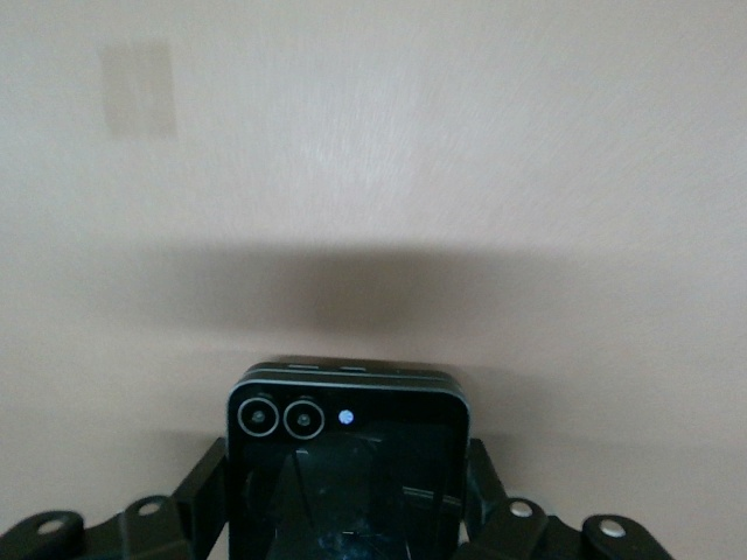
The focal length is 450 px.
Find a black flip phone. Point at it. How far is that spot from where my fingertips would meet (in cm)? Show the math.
Where the fingertips would meet: at (348, 456), depth ≈ 16.4 cm
Black flip phone: at (348, 452), depth ≈ 12.9 cm
Ahead = object depth - fingertip depth = 12.9 - 16.4 = -3.5 cm
Right of the fingertips ≈ 0.2 cm
Down from the fingertips ≈ -1.4 cm
Distance = sqrt(ahead^2 + right^2 + down^2) = sqrt((-3.5)^2 + 0.2^2 + (-1.4)^2) = 3.8 cm
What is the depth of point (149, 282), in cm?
15.8
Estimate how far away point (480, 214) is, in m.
0.153
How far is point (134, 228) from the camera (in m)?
0.155
